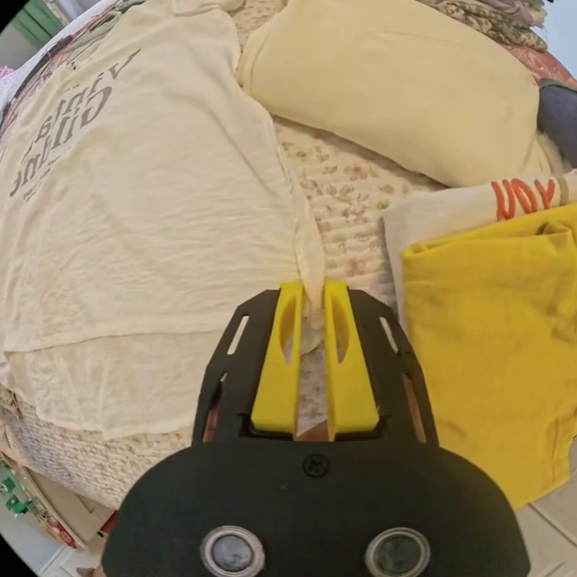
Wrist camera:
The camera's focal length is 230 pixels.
Which is the more distant of the surface at <171, 465> and the surface at <188, 326>?
Answer:
The surface at <188, 326>.
Work out how far the surface at <480, 293> is from the camera's viewpoint. Answer in mm.
Answer:
91 mm.
Find the distance between the surface at <315, 96> and the surface at <188, 326>. Answer in mm.
Answer:
208 mm.
Is the surface at <377, 120> less than 93 mm away from where the picture was taken? Write 1 for yes and 0 for no.
Answer:
0
how far away is the surface at <283, 213> from the camera in this shot
Answer in mm.
Answer:
173 mm.
How far off is the surface at <476, 255> from whoever took this picture? Answer in mm.
Answer:
86 mm.
Does the gap between the lens and the surface at <315, 96> exceed 60 mm? Write 1 for yes and 0 for no.
Answer:
1
